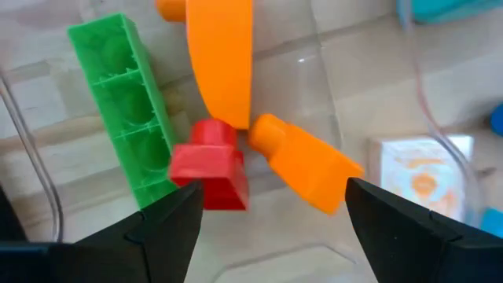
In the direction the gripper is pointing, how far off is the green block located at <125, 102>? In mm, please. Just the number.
57
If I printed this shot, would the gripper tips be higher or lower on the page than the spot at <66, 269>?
Higher.
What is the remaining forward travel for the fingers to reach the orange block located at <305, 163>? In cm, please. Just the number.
4.2
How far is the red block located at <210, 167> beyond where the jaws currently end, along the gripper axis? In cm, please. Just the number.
2.3
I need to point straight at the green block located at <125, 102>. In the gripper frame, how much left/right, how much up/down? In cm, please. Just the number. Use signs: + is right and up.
-8.8, 2.6
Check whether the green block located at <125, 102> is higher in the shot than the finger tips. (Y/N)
Y.
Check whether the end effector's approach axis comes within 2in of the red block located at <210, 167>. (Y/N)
Y.
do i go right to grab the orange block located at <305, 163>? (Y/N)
Y.
